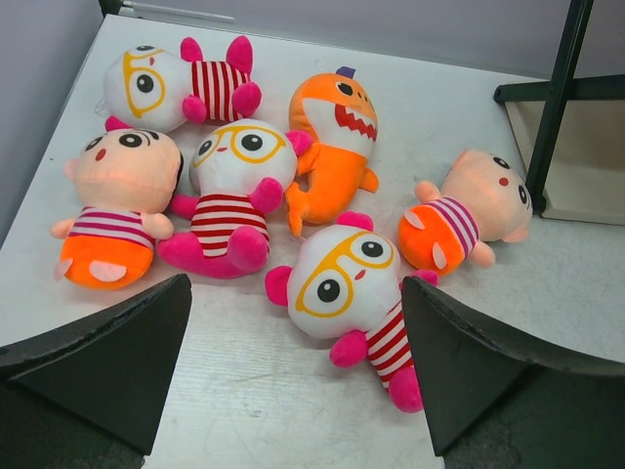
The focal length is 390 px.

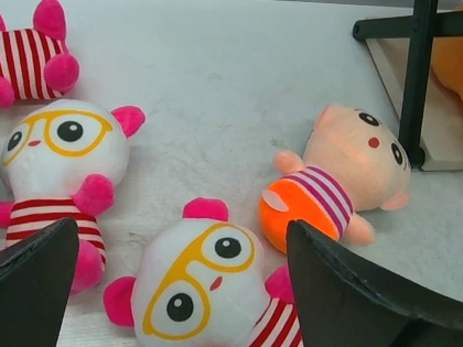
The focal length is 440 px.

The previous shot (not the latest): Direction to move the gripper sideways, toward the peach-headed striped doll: left.
